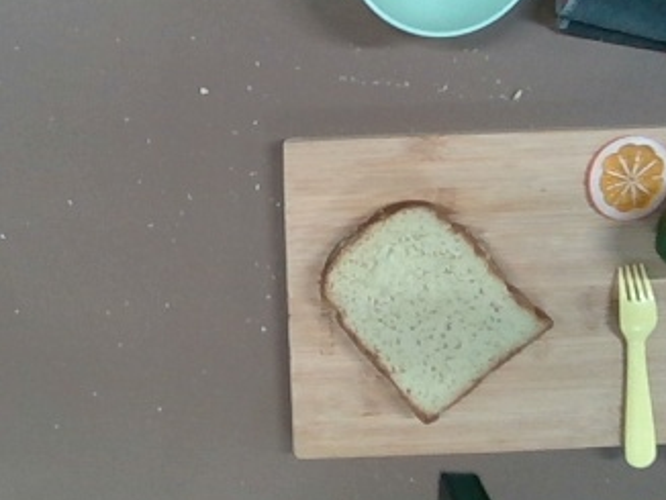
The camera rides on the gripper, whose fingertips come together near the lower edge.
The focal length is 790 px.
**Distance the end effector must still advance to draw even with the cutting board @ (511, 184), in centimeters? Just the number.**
37.7

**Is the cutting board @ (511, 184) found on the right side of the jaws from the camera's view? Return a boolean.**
true

